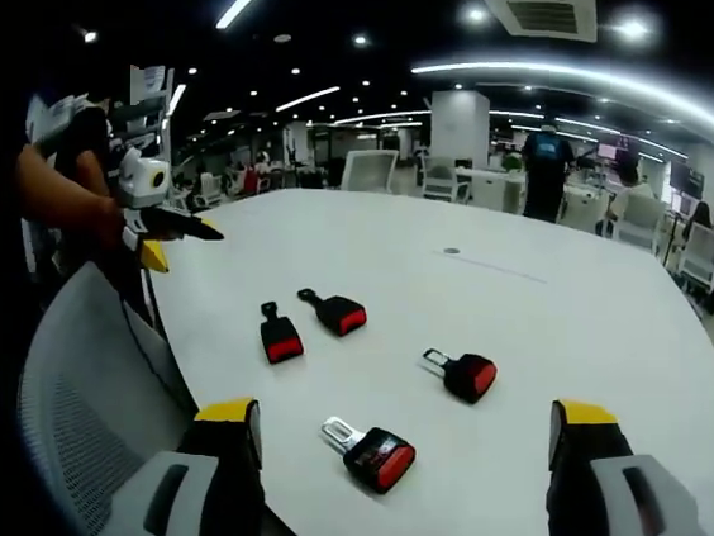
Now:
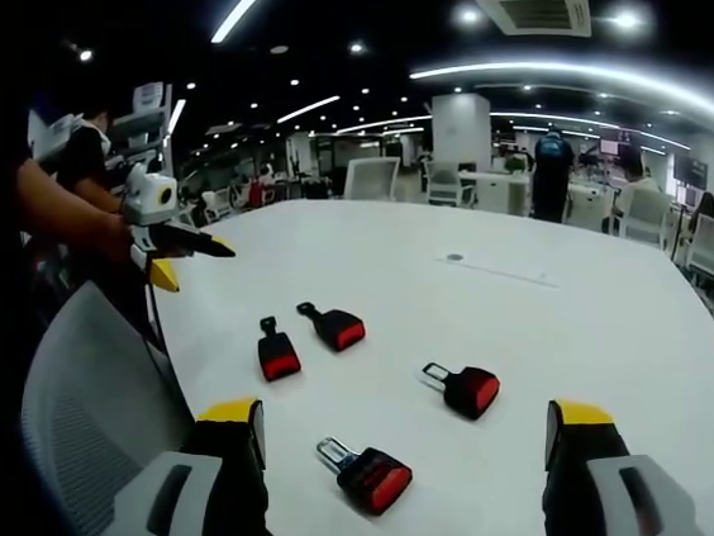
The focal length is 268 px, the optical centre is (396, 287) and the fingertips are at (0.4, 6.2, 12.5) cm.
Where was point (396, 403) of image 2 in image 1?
[398, 386]
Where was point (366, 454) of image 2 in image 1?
[371, 434]
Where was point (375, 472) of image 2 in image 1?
[380, 451]
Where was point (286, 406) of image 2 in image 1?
[290, 387]
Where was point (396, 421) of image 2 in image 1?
[398, 403]
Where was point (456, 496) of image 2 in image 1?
[458, 476]
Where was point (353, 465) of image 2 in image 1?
[358, 445]
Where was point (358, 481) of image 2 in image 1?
[363, 461]
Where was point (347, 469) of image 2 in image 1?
[352, 449]
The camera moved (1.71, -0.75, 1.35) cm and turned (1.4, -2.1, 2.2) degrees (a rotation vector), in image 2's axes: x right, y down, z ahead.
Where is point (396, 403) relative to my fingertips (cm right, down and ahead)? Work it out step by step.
In image 1: (398, 386)
Lens distortion: small
With the camera's turn undone = (398, 386) rotated by (-1.4, 2.1, -2.2) degrees = (412, 393)
Disparity in x = 412 - 396 = 16 px
Pixels from centre = 412 - 396 = 16 px
Depth = (focal length * move right - pixels from centre * move ahead) / disparity = (268 * 1.71 - 16 * 1.35) / 16 = (458.28 - 21.6) / 16 = 436.68 / 16 = 27.3 cm
Right of the camera ~ 0.0 cm
Down from the camera ~ 12.6 cm
From the fingertips = (right, down, depth) - fingertips = (0.0, 12.6, 27.3) - (0.4, 6.2, 12.5) = (-0.4, 6.4, 14.8) cm
Is that point where the fingertips would close? no
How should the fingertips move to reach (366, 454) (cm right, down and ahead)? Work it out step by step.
In image 1: (371, 434)
Lens distortion: too large to triangulate
Depth ~ 19.9 cm
Right of the camera ~ -2.6 cm
Down from the camera ~ 14.4 cm
From the fingertips = (right, down, depth) - fingertips = (-2.6, 14.4, 19.9) - (0.4, 6.2, 12.5) = (-3.0, 8.2, 7.4) cm
Is that point where the fingertips would close? no
